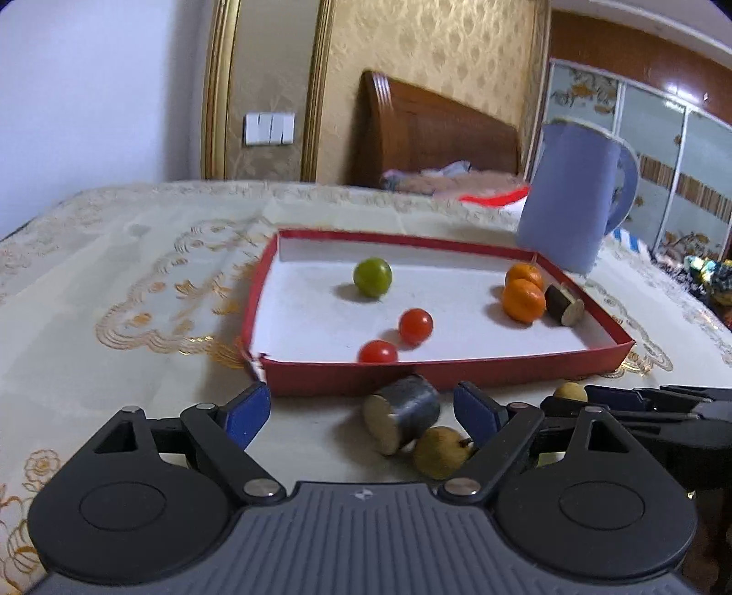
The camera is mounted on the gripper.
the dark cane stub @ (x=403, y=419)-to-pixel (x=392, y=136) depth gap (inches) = 41.0
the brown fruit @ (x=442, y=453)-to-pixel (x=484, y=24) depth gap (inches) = 51.4
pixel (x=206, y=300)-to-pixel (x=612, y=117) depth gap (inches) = 80.4
